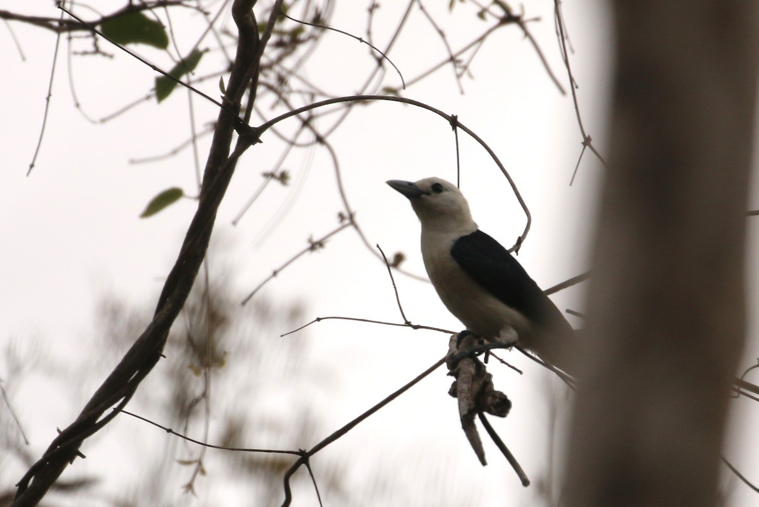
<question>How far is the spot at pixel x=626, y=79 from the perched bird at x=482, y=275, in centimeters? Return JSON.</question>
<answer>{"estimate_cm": 46.2}</answer>
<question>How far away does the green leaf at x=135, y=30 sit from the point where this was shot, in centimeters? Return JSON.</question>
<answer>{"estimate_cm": 80.5}</answer>
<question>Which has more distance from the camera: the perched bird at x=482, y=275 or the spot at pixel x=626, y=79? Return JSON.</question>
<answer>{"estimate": "perched bird at x=482, y=275"}</answer>
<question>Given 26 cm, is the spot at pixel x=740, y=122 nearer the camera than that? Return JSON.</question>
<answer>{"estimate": false}</answer>
